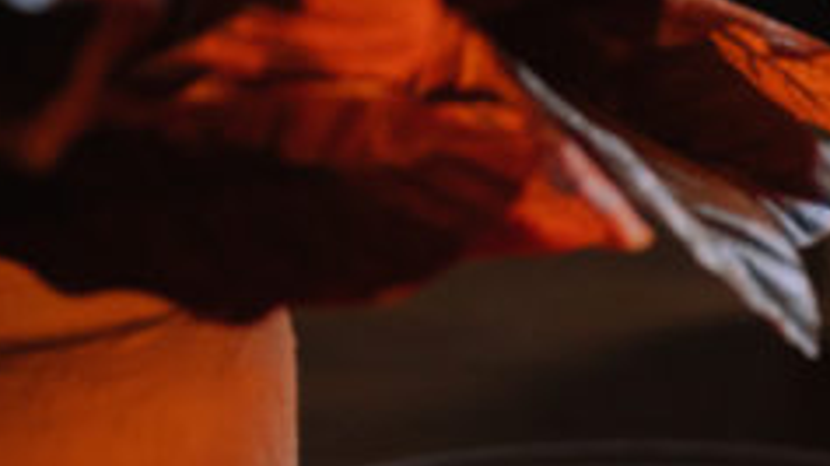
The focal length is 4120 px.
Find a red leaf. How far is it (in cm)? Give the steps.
Location: (712, 222)
Opposite edges: (523, 78), (817, 303)
Size in the image = √((817 − 523)² + (303 − 78)²) = 370 px
Physical size ≈ 6.9 cm
Distance = focal length × physical size / size in the image = 4120 × 6.9 / 370 = 76.8 cm
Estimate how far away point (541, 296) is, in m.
1.340
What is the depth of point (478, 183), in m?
0.754
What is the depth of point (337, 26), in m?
0.738
